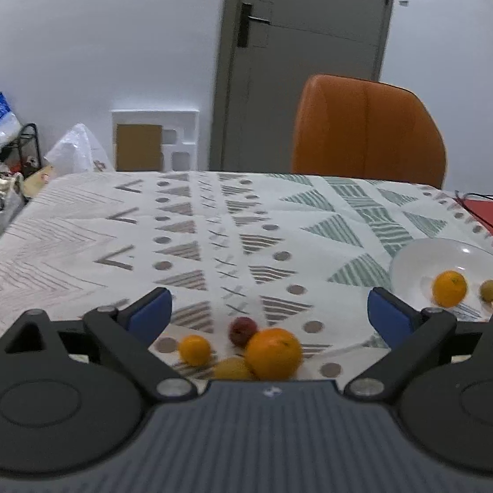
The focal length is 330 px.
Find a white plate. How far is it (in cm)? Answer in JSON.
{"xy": [421, 260], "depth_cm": 33.4}
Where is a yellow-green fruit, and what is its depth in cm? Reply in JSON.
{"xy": [234, 367], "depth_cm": 20.8}
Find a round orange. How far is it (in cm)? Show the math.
Location: (273, 352)
Opposite edges: (244, 354), (302, 354)
Size in the image = 302 - 244 = 58 px
True size ≈ 4.0 cm
Distance from the camera = focal length · true size / size in the image = 330 · 4.0 / 58 = 22.8 cm
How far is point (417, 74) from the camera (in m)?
1.347
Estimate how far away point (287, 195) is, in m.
0.481
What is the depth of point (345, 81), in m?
0.787
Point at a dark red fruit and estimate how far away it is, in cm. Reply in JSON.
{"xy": [244, 328], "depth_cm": 24.3}
